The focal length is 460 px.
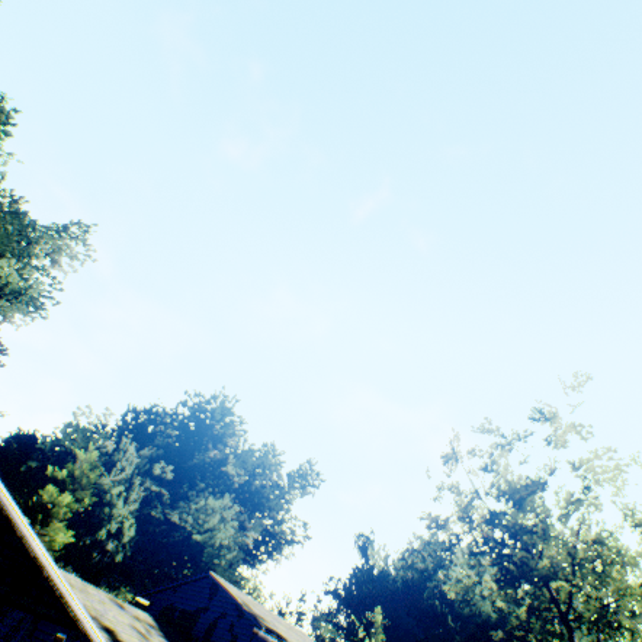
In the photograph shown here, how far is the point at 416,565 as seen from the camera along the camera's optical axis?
7314cm

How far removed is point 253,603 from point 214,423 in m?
23.4

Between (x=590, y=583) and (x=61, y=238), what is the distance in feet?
158

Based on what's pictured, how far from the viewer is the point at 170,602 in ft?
100

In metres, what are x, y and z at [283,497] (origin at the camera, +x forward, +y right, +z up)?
(52.14, -3.87, -20.17)

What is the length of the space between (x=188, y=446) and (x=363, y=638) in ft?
105

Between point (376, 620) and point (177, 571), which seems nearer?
point (177, 571)

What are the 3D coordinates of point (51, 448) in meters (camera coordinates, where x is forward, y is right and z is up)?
(40.09, -21.91, -10.72)

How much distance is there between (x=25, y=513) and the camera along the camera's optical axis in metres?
33.9

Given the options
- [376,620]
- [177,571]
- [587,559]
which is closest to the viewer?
[587,559]

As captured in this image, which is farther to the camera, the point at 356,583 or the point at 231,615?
the point at 356,583

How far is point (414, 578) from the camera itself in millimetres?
69047

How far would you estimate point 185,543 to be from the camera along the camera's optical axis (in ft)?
145

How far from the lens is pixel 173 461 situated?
4691cm

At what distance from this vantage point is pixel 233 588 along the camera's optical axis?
96.6 ft

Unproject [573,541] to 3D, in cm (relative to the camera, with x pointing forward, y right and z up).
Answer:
(2200, 1288, -1126)

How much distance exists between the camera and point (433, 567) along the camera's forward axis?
69041 millimetres

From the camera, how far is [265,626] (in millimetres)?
24463

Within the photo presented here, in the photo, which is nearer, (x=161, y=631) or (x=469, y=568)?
(x=161, y=631)

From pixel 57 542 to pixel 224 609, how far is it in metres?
13.1

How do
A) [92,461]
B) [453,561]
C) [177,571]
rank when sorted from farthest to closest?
1. [453,561]
2. [177,571]
3. [92,461]

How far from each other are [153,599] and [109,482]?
1213cm

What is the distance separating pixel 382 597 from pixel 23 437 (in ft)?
186
